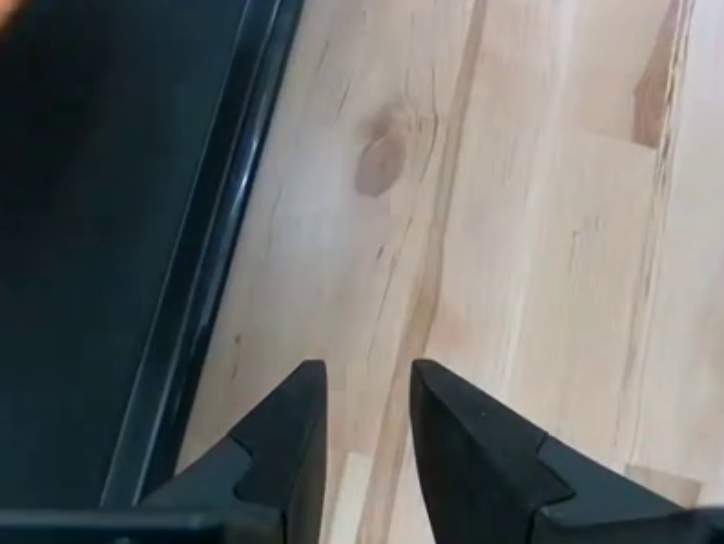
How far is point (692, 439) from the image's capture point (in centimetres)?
23.1

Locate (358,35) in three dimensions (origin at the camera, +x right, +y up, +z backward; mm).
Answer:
(-2, 94, -238)

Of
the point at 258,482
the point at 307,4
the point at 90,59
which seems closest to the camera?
the point at 258,482

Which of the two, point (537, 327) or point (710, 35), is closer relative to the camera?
point (537, 327)

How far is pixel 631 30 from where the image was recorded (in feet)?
0.857

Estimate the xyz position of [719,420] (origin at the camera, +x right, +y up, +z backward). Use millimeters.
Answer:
(137, -57, -234)

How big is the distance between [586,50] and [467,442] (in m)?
0.228

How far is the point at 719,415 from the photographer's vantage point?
235mm

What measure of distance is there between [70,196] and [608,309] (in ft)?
0.672

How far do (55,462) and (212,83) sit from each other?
0.476 ft

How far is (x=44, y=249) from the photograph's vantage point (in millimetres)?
197

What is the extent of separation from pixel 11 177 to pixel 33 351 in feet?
0.203

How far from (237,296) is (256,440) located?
14.2cm

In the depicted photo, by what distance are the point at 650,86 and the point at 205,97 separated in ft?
0.604

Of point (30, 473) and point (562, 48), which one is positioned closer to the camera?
point (30, 473)

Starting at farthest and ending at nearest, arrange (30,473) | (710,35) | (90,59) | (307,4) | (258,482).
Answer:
1. (710,35)
2. (307,4)
3. (90,59)
4. (30,473)
5. (258,482)

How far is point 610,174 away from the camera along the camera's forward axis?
24.6 cm

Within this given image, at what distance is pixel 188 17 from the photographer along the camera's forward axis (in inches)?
8.80

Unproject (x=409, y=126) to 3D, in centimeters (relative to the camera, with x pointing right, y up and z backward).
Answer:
(1.8, 5.7, -23.4)

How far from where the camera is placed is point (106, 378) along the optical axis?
19.3 cm

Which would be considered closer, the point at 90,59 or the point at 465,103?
the point at 90,59

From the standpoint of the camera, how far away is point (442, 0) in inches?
9.75

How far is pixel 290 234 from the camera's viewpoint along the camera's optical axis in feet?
0.714
